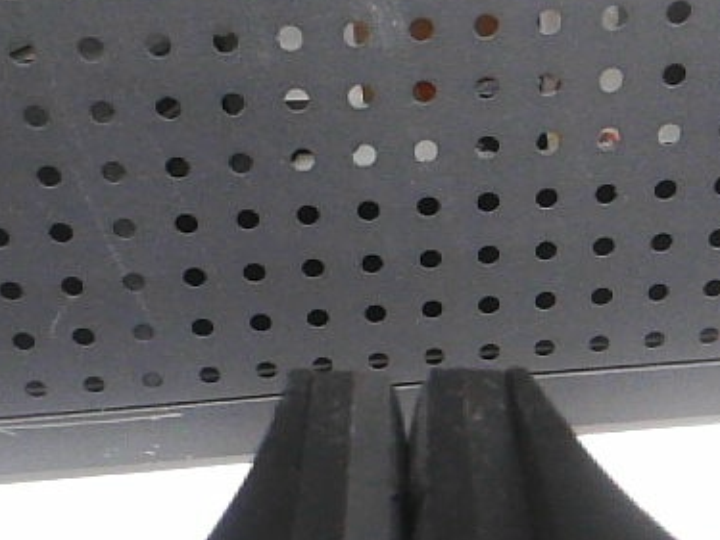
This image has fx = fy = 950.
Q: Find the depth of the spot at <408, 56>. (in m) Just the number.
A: 0.229
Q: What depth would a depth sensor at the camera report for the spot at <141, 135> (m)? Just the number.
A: 0.235
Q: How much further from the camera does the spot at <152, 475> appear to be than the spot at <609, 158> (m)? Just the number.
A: 0.040
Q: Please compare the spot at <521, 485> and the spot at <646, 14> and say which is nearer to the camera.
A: spot at <521, 485>
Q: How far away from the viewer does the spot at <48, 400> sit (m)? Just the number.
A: 0.274
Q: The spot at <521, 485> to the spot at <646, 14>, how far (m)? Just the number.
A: 0.167
